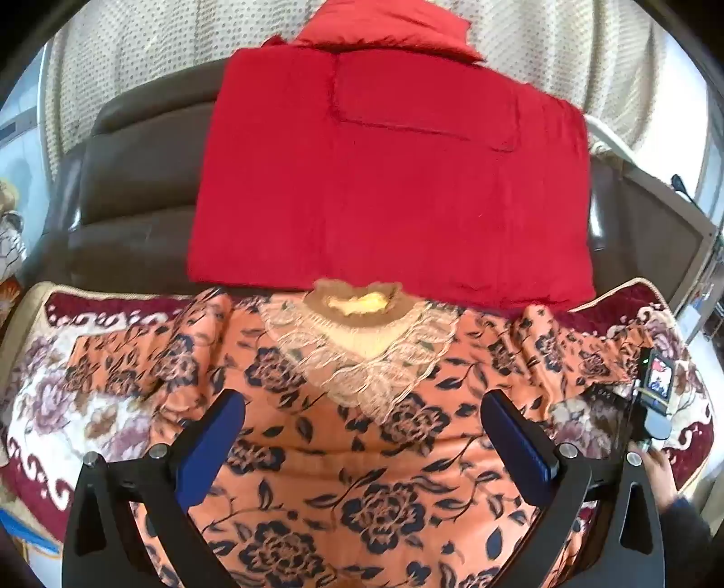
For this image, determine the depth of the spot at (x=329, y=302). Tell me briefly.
41.4cm.

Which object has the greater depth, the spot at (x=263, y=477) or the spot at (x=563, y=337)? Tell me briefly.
The spot at (x=563, y=337) is farther.

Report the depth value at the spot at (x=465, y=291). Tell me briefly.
Its depth is about 46.9cm.

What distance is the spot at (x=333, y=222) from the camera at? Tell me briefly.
Somewhere near 44.4cm.

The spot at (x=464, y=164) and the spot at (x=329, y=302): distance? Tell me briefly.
34.1cm or so.

